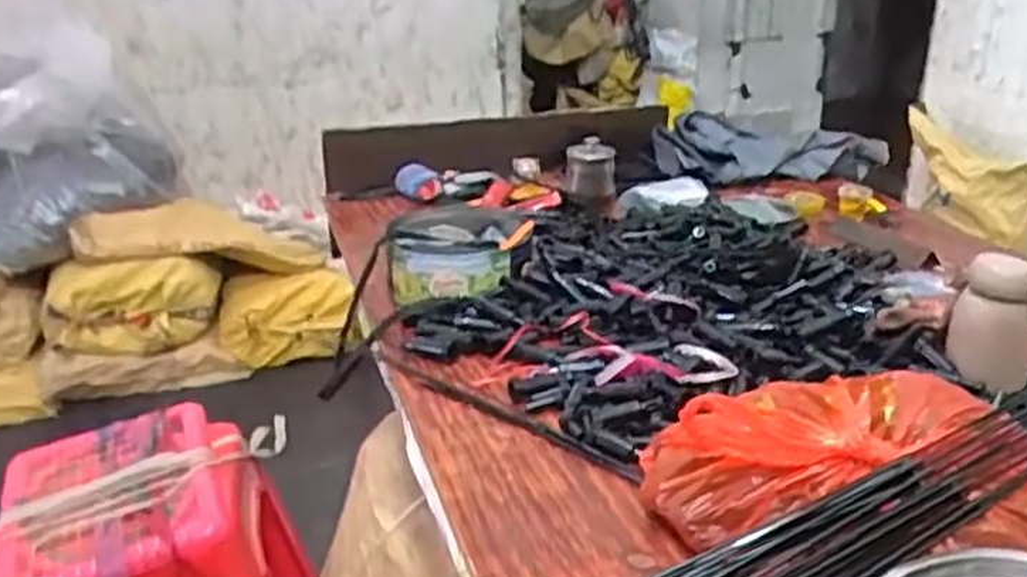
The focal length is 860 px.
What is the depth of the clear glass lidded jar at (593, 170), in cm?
136.6
